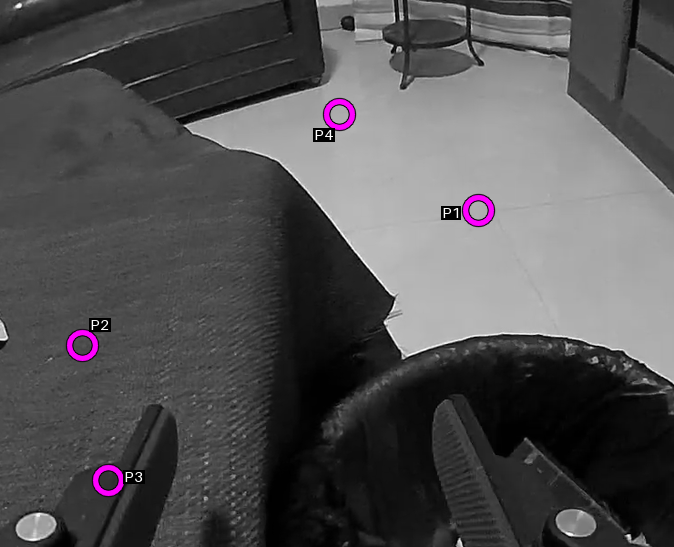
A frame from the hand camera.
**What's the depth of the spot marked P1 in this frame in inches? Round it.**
45

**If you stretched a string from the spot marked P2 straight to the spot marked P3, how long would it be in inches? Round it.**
4

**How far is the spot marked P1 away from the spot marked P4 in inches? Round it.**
23

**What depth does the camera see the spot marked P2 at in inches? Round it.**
7

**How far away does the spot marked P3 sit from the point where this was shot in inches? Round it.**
3

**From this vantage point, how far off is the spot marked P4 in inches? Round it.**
61

